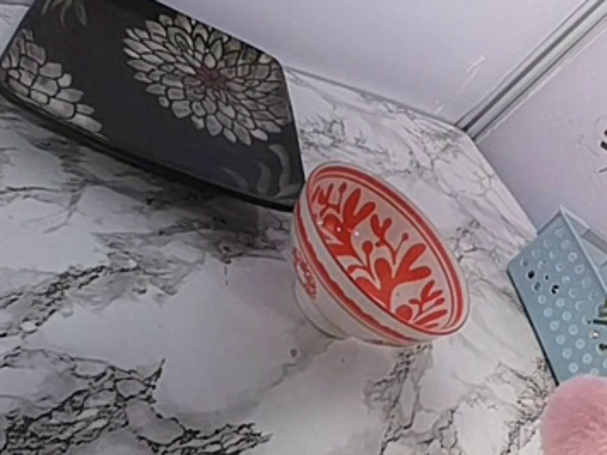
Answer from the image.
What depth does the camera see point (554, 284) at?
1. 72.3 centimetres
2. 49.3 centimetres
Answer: 2
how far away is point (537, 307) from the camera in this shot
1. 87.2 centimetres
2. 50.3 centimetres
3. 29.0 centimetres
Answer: 2
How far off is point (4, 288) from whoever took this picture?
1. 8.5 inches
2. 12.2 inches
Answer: 1
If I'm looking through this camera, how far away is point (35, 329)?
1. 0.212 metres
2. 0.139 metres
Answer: 1
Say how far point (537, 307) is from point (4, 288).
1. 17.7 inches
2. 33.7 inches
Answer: 1
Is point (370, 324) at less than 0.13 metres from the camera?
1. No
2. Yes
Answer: 1
